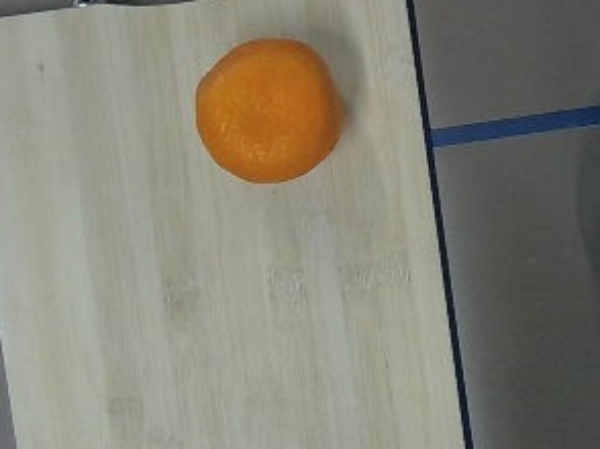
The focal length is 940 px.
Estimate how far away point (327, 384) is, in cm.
52.2
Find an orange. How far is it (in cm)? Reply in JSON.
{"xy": [268, 103], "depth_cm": 44.7}
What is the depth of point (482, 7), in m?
0.516
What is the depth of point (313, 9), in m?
0.513
